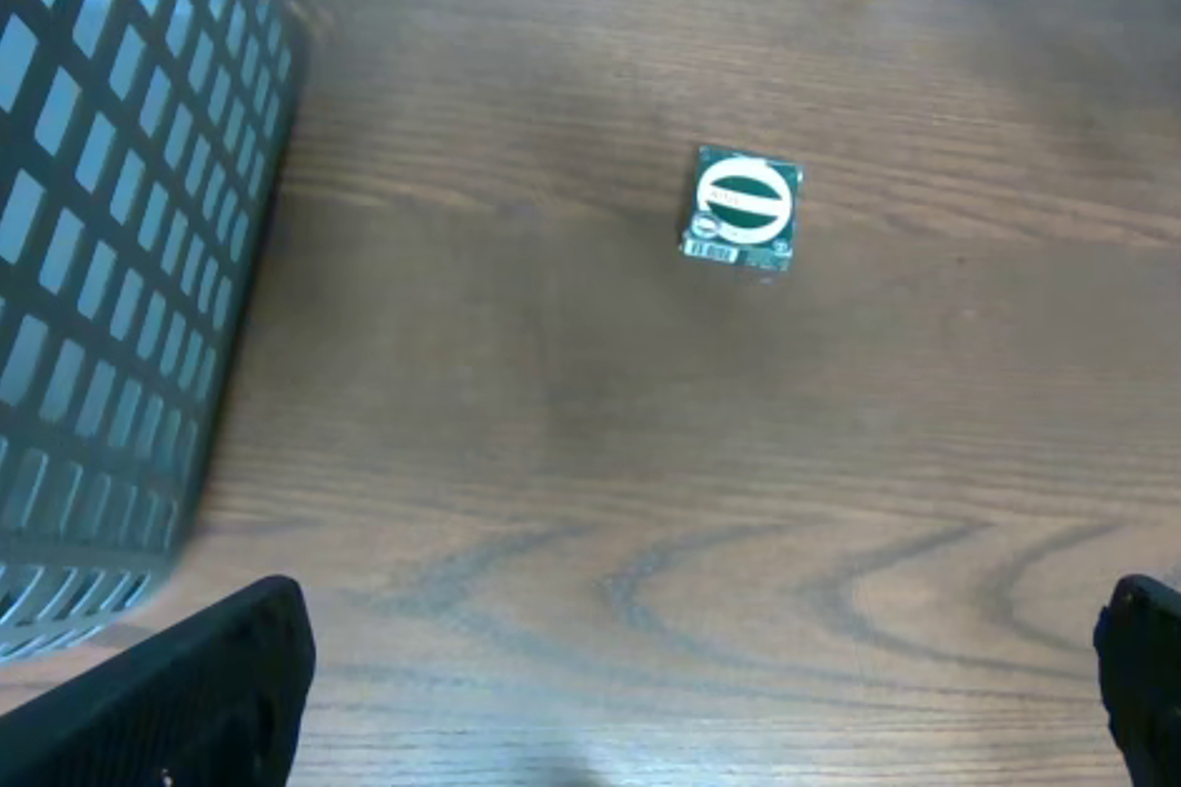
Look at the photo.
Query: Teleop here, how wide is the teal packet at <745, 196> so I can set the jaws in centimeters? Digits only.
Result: 6.2
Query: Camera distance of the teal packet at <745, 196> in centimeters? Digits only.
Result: 48.3
